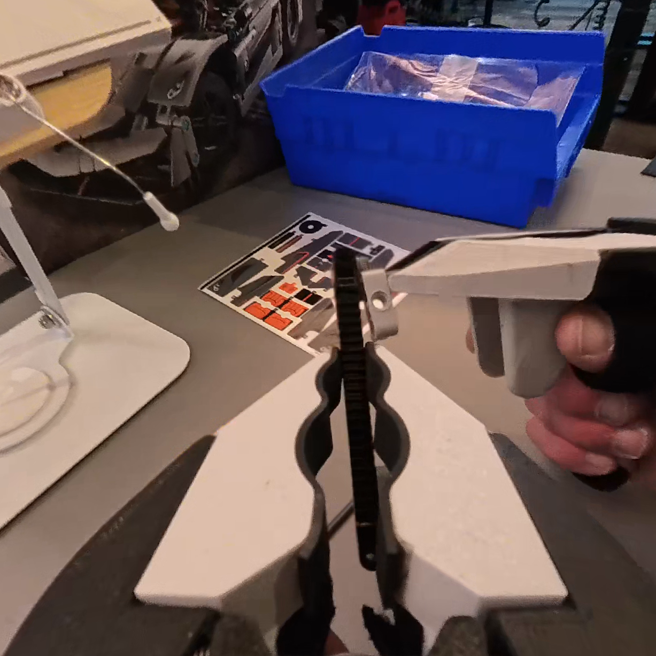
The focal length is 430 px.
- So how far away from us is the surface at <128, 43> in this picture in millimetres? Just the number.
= 287
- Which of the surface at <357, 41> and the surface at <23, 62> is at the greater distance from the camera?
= surface at <357, 41>
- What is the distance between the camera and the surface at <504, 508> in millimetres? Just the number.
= 71
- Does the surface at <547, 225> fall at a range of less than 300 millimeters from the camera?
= no
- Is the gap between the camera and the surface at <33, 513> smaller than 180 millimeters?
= no
